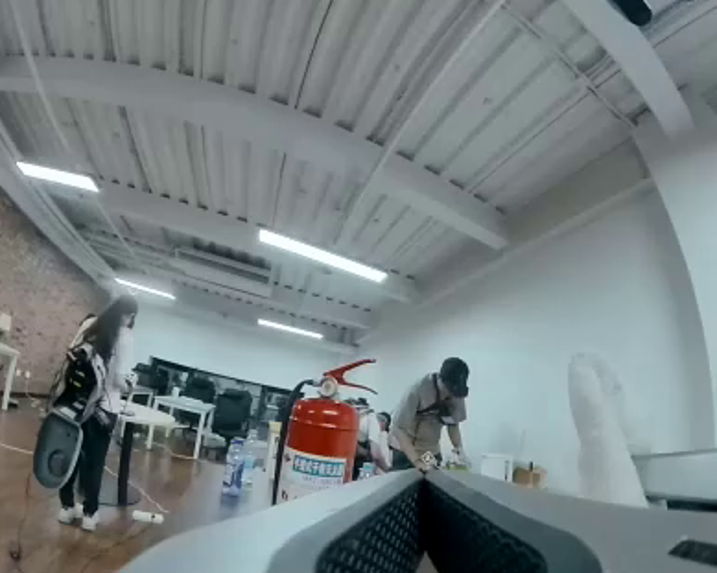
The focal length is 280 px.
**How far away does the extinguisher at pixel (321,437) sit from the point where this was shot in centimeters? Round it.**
44cm

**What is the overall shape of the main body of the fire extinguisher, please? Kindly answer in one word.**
Cylindrical

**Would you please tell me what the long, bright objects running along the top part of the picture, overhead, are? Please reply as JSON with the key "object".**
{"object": "ceiling lights"}

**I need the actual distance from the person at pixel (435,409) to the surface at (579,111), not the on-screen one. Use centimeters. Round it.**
229cm

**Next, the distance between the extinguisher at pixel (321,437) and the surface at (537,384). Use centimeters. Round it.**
199cm

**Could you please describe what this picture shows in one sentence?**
A wide-angle view of an indoor workspace with a red fire extinguisher near the camera, people standing and working around the room, desks and office chairs in the background, and bright strip lights on a ridged ceiling.

